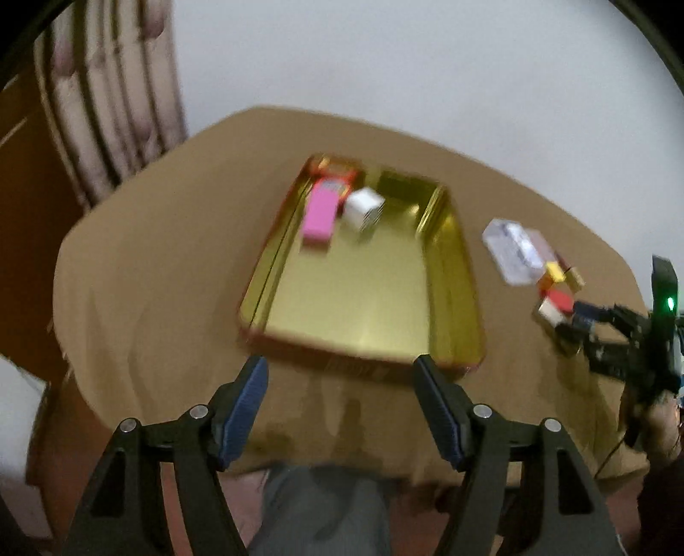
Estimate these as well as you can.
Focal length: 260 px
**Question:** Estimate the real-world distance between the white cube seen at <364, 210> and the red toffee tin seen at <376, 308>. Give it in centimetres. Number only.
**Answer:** 10.8

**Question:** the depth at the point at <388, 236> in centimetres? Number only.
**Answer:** 29.6

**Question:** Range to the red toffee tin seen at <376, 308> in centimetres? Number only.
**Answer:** 24.1

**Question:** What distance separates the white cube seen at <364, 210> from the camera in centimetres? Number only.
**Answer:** 27.2

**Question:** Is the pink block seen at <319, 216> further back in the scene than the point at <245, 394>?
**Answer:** yes

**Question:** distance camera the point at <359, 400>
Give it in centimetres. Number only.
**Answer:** 19.3

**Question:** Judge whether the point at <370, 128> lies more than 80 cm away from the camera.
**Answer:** no

